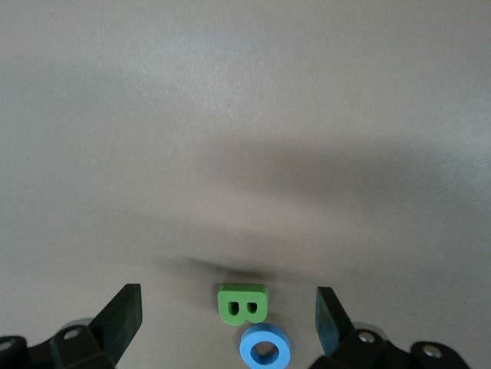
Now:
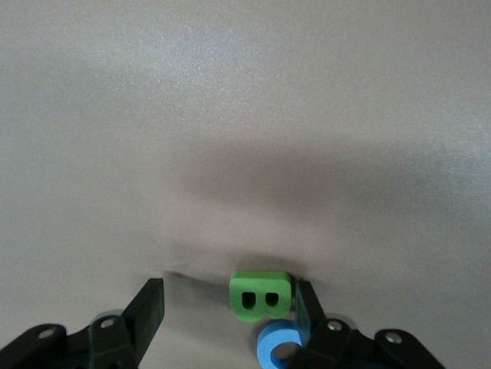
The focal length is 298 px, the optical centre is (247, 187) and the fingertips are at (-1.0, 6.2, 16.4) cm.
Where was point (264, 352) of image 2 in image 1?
[245, 348]
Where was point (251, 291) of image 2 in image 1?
[235, 301]
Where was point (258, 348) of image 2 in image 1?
[241, 345]
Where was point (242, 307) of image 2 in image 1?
[228, 314]
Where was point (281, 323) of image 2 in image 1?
[260, 326]
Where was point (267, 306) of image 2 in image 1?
[248, 313]
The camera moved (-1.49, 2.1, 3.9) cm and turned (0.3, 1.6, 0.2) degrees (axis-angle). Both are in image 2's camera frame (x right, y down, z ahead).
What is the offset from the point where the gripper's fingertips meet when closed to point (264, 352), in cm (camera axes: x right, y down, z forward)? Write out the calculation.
In image 1: (245, 348)
Lens distortion: small
Without the rotation = (245, 348) rotated by (-0.3, -1.6, -0.2) degrees = (237, 350)
Shift in x = 237 − 264 = -27 px
Pixels from centre = 237 − 247 = -10 px
Depth = (focal length × move right − pixels from centre × move ahead) / shift = (298 × (-1.49) − (-10) × 3.9) / (-27) = (-444.02 − (-39)) / (-27) = -405.02 / (-27) = 15.0 cm
Right of the camera = (x − centre x) × depth / focal length = (264 − 247) × 15.0 / 298 = 0.9 cm
Down from the camera = (y − centre y) × depth / focal length = (352 − 187) × 15.0 / 298 = 8.3 cm
From the fingertips = (right, down, depth) − fingertips = (0.9, 8.3, 15.0) − (-1.0, 6.2, 16.4) = (1.9, 2.1, -1.4) cm
Would closing now pinch that exact spot? no
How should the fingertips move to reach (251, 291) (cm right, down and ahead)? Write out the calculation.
In image 1: (235, 301)
Lens distortion: small
Without the rotation = (235, 301) rotated by (-0.3, -1.6, -0.2) degrees = (227, 303)
Shift in x = 227 − 251 = -24 px
Pixels from centre = 227 − 247 = -20 px
Depth = (focal length × move right − pixels from centre × move ahead) / shift = (298 × (-1.49) − (-20) × 3.9) / (-24) = (-444.02 − (-78)) / (-24) = -366.02 / (-24) = 15.3 cm
Right of the camera = (x − centre x) × depth / focal length = (251 − 247) × 15.3 / 298 = 0.2 cm
Down from the camera = (y − centre y) × depth / focal length = (291 − 187) × 15.3 / 298 = 5.3 cm
From the fingertips = (right, down, depth) − fingertips = (0.2, 5.3, 15.3) − (-1.0, 6.2, 16.4) = (1.2, -0.9, -1.1) cm
Would closing now pinch that exact spot? maybe
